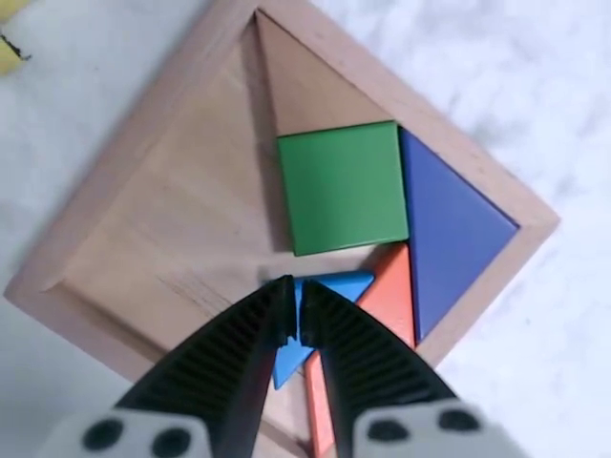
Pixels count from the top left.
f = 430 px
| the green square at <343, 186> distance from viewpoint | 124mm |
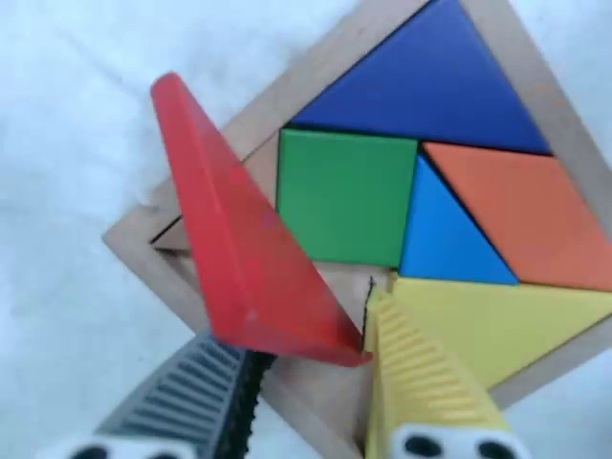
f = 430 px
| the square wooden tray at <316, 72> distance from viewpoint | 106mm |
